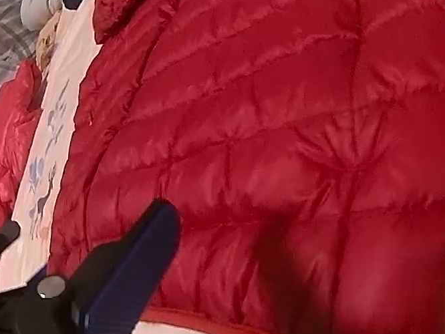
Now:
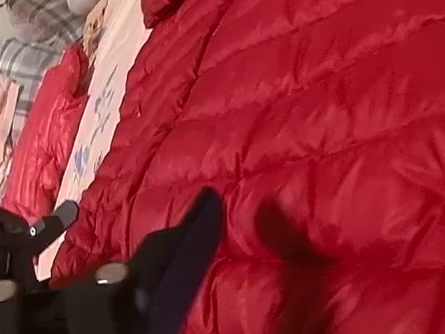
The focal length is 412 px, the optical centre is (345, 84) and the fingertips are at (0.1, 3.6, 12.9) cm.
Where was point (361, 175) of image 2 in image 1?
[270, 155]
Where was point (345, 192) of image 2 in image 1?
[257, 168]
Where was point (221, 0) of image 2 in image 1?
[161, 18]
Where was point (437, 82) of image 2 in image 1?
[326, 88]
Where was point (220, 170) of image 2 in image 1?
[157, 157]
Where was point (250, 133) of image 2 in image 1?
[180, 126]
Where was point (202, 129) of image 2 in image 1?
[143, 127]
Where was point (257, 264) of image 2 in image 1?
[188, 229]
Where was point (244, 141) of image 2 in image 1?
[175, 133]
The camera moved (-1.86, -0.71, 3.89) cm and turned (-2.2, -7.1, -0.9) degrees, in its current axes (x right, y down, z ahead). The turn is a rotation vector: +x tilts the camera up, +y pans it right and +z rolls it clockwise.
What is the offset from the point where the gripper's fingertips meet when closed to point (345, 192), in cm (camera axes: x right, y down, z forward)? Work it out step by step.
In image 1: (257, 168)
Lens distortion: too large to triangulate
Depth ~ 11.3 cm
Right of the camera = (x - centre x) * depth / focal length = (345 - 345) * 11.3 / 412 = 0.0 cm
Down from the camera = (y - centre y) * depth / focal length = (192 - 84) * 11.3 / 412 = 3.0 cm
From the fingertips = (right, down, depth) - fingertips = (0.0, 3.0, 11.3) - (0.1, 3.6, 12.9) = (-0.1, -0.6, -1.6) cm
If I closed now, would that point be between the fingertips? maybe
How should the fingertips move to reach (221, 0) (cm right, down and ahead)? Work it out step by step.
In image 1: (161, 18)
Lens distortion: too large to triangulate
Depth ~ 28.1 cm
Right of the camera ~ -8.9 cm
Down from the camera ~ -6.0 cm
From the fingertips = (right, down, depth) - fingertips = (-8.9, -6.0, 28.1) - (0.1, 3.6, 12.9) = (-9.0, -9.6, 15.2) cm
If I closed now, would that point be between the fingertips? no
